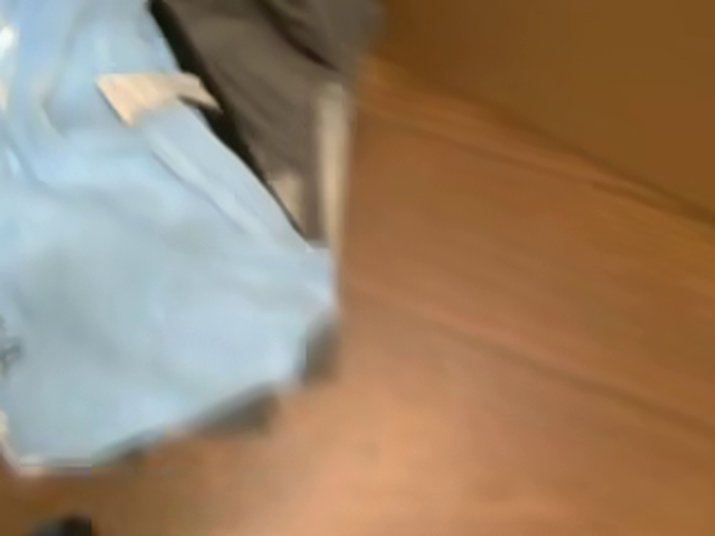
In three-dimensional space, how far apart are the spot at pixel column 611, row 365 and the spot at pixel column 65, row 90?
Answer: Somewhere around 36.9 centimetres.
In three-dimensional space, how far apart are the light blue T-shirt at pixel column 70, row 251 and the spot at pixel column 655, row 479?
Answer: Somewhere around 39.2 centimetres.
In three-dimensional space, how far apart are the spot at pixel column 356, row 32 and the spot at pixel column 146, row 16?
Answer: Somewhere around 11.4 centimetres.
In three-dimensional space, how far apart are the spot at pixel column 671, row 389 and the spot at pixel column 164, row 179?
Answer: Somewhere around 37.2 centimetres.
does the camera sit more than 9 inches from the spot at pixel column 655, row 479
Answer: Yes
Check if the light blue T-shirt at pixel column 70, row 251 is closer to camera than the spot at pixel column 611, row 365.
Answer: Yes
